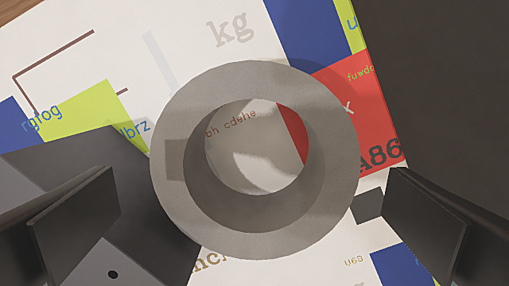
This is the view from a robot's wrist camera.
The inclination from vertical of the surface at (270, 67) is 90 degrees.
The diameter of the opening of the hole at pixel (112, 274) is 0.005 m.
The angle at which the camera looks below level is 76 degrees.
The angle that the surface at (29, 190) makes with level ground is 0 degrees.
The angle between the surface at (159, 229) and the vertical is 0 degrees.
